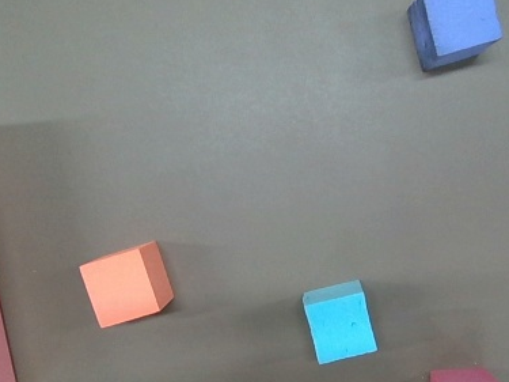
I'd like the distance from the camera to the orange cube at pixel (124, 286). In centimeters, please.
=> 48.8
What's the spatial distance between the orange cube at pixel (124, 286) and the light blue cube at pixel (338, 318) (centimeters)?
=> 20.2
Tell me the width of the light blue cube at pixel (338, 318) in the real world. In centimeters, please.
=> 5.6
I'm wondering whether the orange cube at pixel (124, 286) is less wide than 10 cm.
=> Yes
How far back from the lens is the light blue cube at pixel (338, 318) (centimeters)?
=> 49.3
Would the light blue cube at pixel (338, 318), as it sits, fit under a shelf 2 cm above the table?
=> No
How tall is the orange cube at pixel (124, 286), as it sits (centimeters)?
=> 6.1
